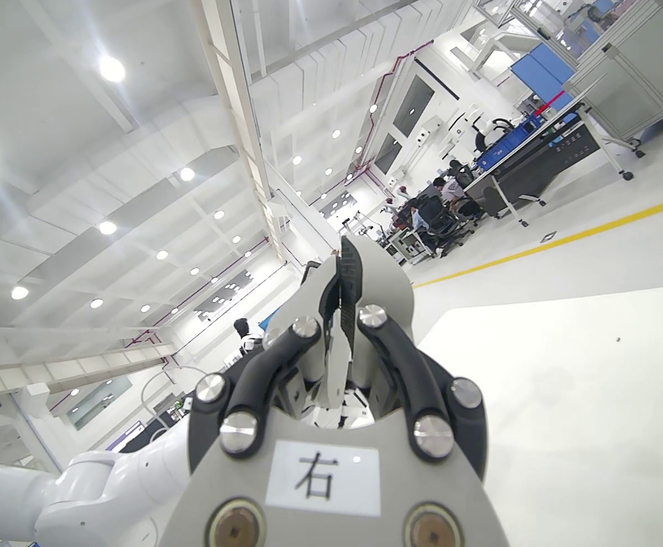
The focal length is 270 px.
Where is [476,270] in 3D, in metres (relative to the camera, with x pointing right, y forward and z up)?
(1.502, 2.742, 0.043)

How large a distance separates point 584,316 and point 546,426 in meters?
0.155

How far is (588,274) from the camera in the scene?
1.376 metres

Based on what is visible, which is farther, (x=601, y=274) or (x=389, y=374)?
(x=601, y=274)

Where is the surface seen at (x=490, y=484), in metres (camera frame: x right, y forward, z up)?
(0.157, 0.262, -0.209)

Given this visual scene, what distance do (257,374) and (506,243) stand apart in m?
3.164

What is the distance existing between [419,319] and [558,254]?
1.414m

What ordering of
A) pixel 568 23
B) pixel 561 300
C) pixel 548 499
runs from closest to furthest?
pixel 548 499 < pixel 561 300 < pixel 568 23

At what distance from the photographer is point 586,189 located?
6.805 feet

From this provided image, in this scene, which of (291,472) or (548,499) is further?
(548,499)

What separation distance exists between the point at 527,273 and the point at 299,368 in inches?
91.08

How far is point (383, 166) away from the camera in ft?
20.116

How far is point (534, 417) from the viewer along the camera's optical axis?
278mm

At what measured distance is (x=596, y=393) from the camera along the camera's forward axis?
0.242 metres

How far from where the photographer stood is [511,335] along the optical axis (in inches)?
16.17

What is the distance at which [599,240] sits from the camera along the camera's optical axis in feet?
4.897

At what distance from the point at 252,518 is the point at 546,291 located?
79.06 inches

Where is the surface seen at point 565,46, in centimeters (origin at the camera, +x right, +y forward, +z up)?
(190.9, 183.2, 182.4)

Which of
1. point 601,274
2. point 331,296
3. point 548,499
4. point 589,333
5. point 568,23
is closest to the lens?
point 331,296

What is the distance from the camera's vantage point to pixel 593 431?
0.722 feet

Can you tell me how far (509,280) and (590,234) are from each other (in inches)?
23.07

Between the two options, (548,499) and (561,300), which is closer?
(548,499)

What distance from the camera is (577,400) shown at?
255 millimetres
